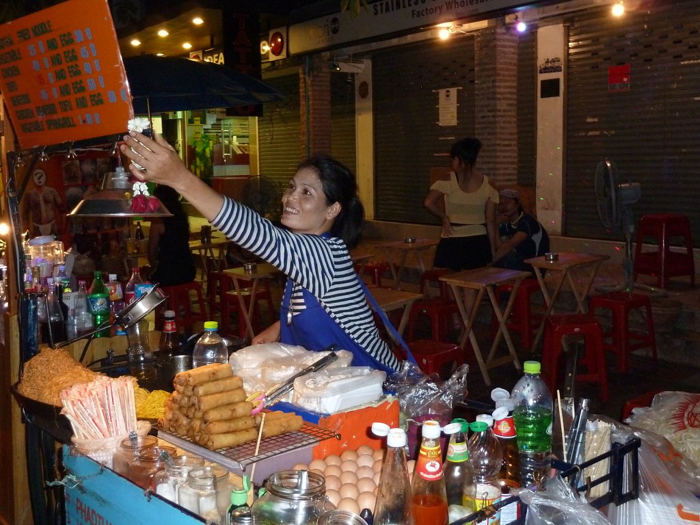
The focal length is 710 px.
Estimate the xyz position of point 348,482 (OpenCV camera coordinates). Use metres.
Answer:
(-0.01, 0.68, 2.18)

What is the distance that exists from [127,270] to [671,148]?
753cm

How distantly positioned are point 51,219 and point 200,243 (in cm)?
293

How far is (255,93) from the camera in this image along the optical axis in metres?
6.61

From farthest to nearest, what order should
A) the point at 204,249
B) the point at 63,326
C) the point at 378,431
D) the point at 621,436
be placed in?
1. the point at 204,249
2. the point at 63,326
3. the point at 621,436
4. the point at 378,431

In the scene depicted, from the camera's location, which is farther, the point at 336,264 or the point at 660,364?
the point at 660,364

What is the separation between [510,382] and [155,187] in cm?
403

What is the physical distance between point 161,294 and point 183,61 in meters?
3.46

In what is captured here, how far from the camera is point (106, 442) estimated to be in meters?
2.40

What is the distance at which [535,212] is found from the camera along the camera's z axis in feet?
36.3

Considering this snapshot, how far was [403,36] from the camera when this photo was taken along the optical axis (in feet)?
38.1

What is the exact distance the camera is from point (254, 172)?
1834cm

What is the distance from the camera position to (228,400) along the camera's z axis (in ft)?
7.71

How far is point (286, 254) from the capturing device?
2846mm

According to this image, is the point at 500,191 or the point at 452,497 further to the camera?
the point at 500,191

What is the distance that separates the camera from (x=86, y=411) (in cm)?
242

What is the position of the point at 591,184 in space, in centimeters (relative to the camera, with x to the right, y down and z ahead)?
(356, -115, 1043)

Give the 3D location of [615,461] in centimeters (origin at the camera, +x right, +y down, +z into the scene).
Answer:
(86, 64, 229)

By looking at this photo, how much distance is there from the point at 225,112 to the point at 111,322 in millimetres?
10500

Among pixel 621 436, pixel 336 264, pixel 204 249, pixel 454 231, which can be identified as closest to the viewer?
pixel 621 436

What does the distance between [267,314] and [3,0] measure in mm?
6036

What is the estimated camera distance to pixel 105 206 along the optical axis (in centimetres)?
304

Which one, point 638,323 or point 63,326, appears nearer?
point 63,326
